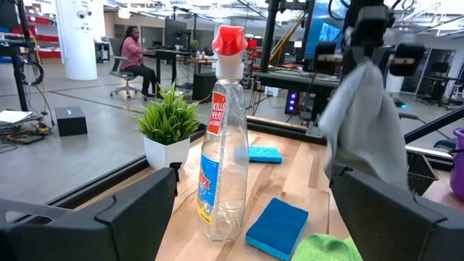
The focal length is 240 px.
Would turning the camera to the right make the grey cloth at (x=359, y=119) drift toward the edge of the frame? No
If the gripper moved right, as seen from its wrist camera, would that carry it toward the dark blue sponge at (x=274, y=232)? Yes
